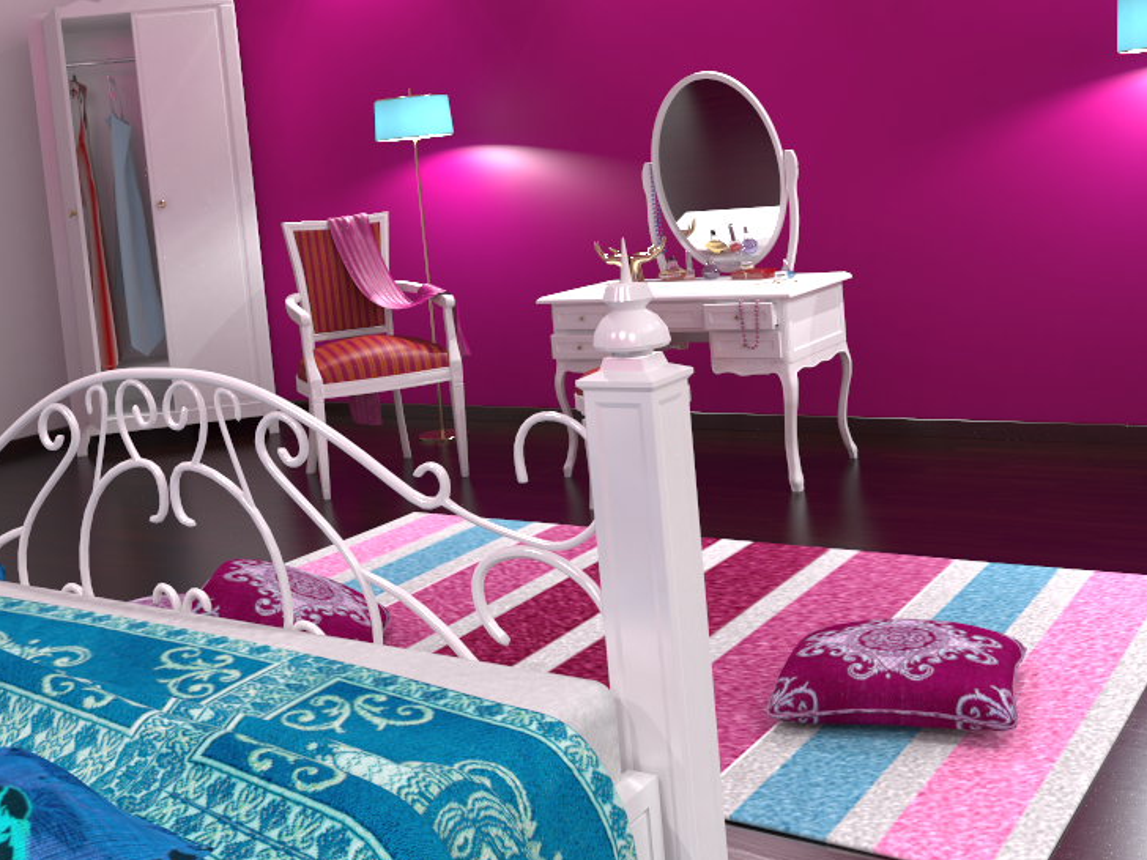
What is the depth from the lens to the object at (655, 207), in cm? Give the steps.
Opposite edges: (644, 164), (663, 251)
True span across the line of sight: about 30.3 cm
Apparent span = sqrt((663 - 644)^2 + (251 - 164)^2) = 89 px
Focal length: about 1400 px
Distance from the camera = focal length * true span / apparent span = 1400 * 30.3 / 89 = 476.6 cm
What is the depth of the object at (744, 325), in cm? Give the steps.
Opposite edges: (754, 301), (755, 350)
True span across the line of sight: about 14.1 cm
Apparent span = sqrt((755 - 754)^2 + (350 - 301)^2) = 49 px
Distance from the camera = focal length * true span / apparent span = 1400 * 14.1 / 49 = 402.9 cm
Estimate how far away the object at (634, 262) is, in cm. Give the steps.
Opposite edges: (594, 245), (663, 249)
True span across the line of sight: about 23.4 cm
Apparent span = sqrt((663 - 594)^2 + (249 - 245)^2) = 69 px
Distance from the camera = focal length * true span / apparent span = 1400 * 23.4 / 69 = 474.8 cm
